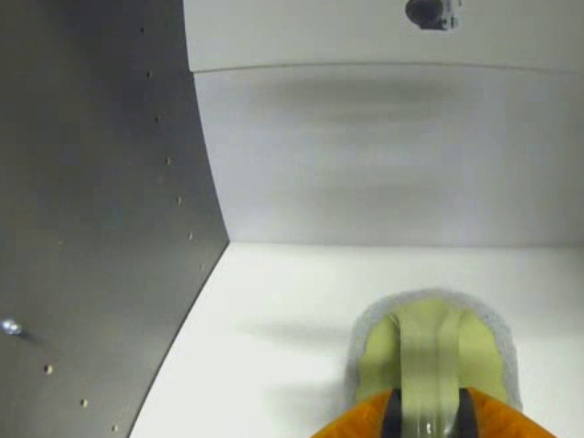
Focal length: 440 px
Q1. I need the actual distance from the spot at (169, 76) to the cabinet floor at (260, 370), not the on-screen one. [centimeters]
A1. 20 centimeters

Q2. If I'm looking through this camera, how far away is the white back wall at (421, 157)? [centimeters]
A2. 28 centimeters

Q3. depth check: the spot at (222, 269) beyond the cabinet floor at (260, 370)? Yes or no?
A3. yes

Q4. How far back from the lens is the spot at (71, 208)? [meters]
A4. 0.18 meters

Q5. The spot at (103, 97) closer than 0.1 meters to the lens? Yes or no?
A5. no

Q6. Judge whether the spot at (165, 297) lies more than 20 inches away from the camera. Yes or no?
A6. no

